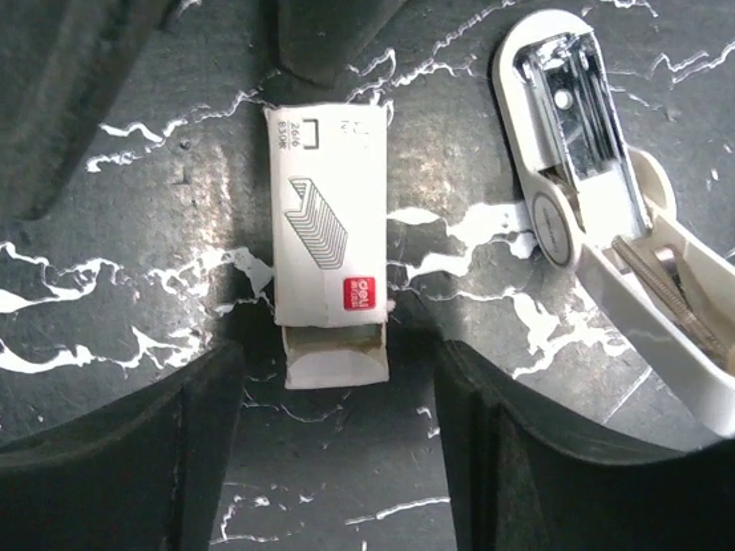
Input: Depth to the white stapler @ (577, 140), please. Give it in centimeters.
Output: 13.5
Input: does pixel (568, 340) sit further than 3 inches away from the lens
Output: Yep.
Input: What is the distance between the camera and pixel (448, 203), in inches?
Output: 5.9
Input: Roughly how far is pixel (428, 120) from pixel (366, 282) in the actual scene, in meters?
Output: 0.050
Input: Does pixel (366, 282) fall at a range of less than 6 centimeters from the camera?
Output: Nope.
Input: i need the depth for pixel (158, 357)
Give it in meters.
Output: 0.152
